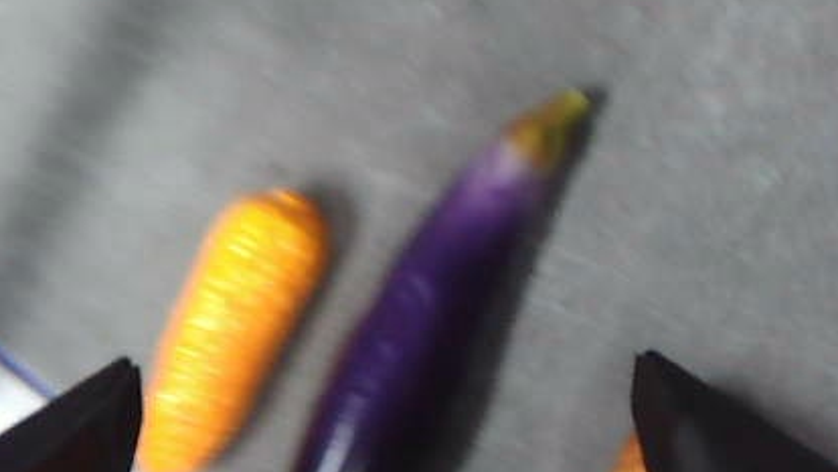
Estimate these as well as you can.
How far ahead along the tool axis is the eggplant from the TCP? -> 180 millimeters
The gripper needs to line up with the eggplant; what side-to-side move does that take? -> Right 12 millimeters
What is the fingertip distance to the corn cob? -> 263 millimeters
